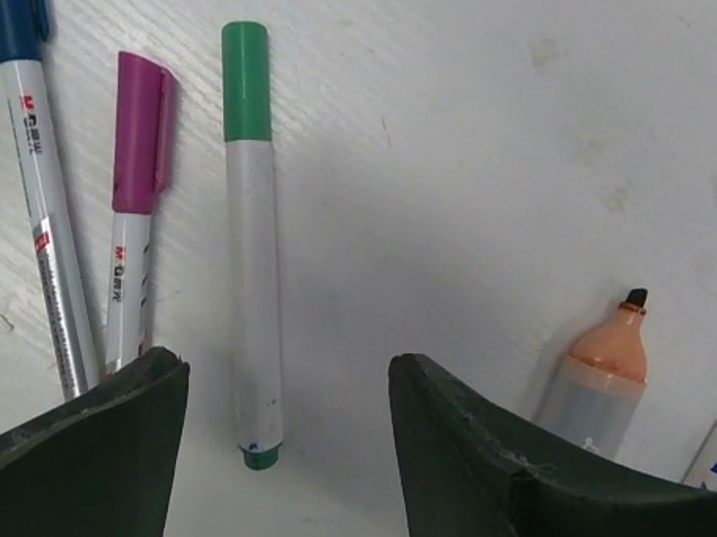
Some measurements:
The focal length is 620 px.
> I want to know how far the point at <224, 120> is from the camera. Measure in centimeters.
Its depth is about 16.4 cm.
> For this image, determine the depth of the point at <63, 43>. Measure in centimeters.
Depth: 15.9 cm.
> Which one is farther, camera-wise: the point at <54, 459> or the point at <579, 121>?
The more distant is the point at <579, 121>.
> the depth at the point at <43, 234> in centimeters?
About 15.7 cm.
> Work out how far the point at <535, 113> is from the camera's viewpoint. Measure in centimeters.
17.9 cm from the camera.
